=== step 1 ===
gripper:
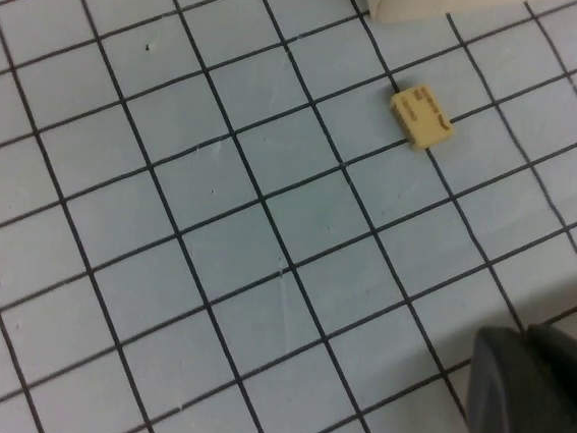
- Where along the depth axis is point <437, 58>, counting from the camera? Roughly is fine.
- 15 in
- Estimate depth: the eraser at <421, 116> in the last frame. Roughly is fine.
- 14 in
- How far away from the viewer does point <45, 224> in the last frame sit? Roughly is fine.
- 13 in
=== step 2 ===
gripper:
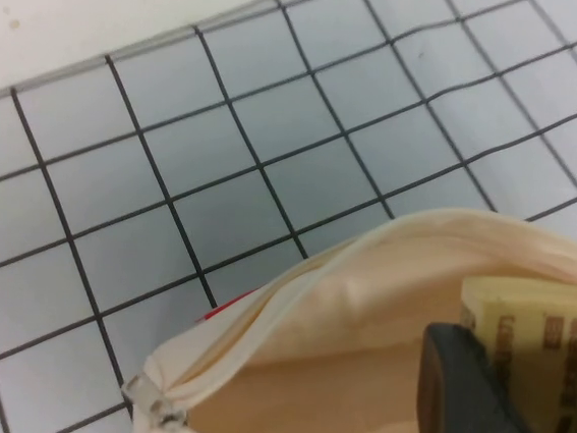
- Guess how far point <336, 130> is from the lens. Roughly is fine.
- 15 in
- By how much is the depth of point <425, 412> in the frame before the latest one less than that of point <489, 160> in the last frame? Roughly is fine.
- 2 in
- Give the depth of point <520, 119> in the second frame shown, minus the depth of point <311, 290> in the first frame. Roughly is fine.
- 2 in
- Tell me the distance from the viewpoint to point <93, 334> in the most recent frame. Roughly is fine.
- 13 in
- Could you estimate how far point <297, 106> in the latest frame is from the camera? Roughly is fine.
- 15 in
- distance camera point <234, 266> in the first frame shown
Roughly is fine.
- 13 in
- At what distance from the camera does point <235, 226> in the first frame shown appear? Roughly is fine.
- 13 in
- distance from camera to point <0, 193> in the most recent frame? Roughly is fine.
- 14 in
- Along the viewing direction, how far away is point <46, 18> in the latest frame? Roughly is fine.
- 13 in
